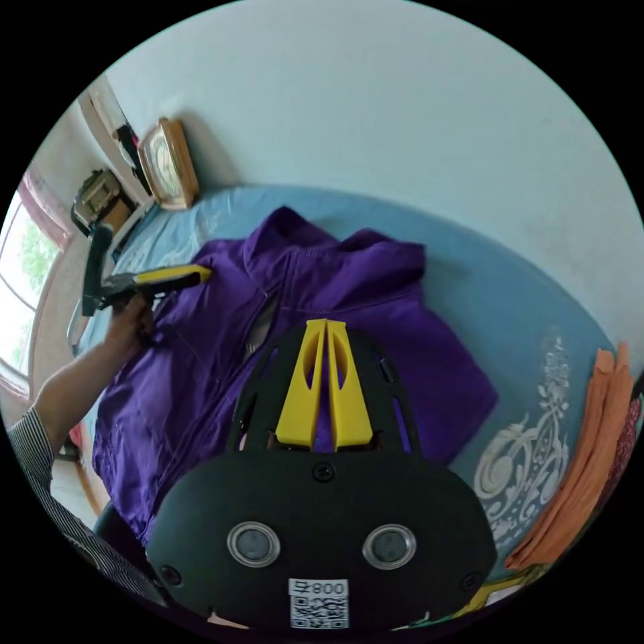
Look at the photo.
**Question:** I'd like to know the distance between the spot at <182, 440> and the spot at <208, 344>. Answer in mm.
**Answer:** distance from the spot at <182, 440> to the spot at <208, 344> is roughly 161 mm

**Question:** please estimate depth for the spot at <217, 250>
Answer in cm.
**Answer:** From the lens, the spot at <217, 250> is about 30.8 cm away.

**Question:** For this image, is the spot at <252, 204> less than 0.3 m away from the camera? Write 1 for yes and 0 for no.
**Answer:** 0

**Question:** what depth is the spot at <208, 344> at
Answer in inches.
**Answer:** The camera is separated from the spot at <208, 344> by 10.2 in.

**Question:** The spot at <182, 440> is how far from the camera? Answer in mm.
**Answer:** The spot at <182, 440> lies at roughly 207 mm from the camera.

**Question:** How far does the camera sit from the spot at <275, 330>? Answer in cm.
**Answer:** The estimated depth of the spot at <275, 330> from the camera is 24.0 cm.

